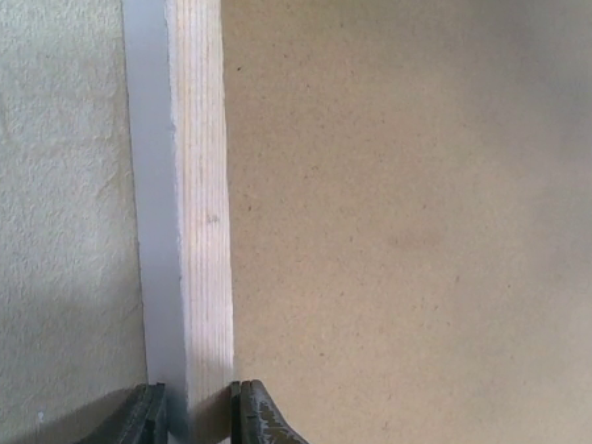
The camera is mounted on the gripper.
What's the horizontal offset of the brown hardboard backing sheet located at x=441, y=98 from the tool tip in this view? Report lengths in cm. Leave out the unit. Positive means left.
-8.6

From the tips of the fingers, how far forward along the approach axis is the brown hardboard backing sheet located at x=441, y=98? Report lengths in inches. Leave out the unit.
4.5

